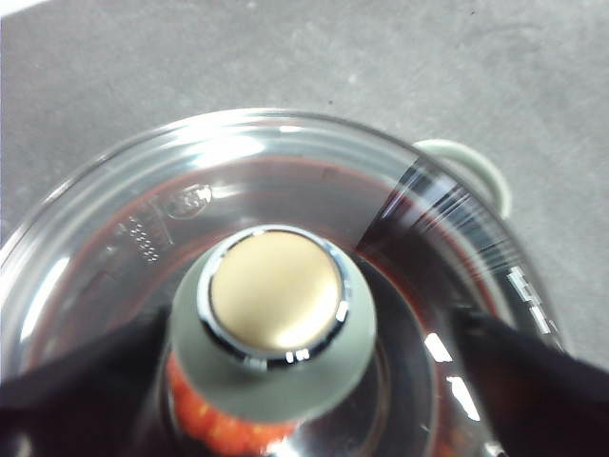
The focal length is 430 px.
> Guess how far the lid located at column 345, row 200 is from the lens.
A. 9.8 inches
B. 5.8 inches
C. 3.5 inches
A.
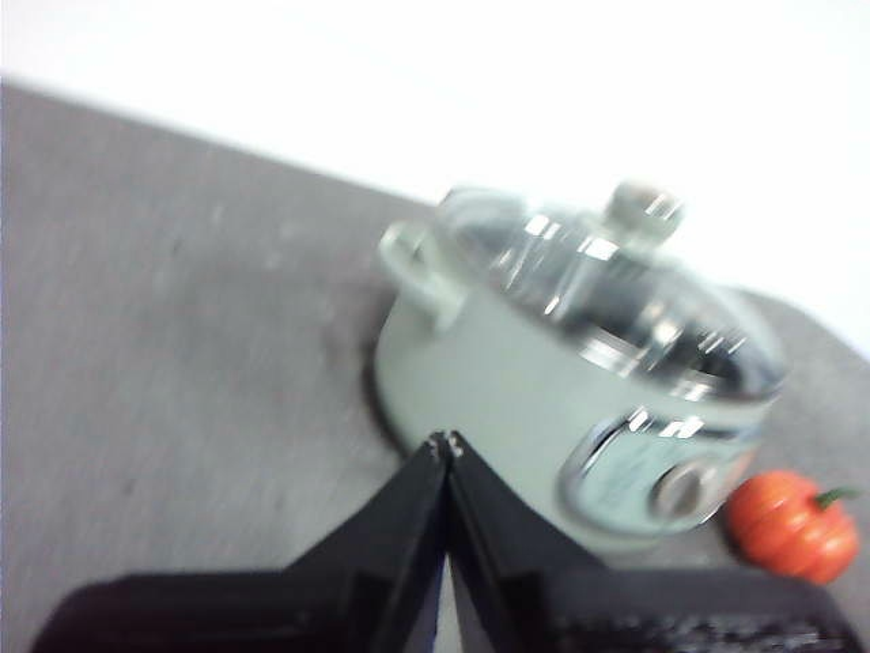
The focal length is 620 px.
> Guess how far the orange pumpkin located at column 795, row 531 is from the lens.
A. 9.7 inches
B. 47.2 inches
C. 27.8 inches
D. 16.4 inches
D.
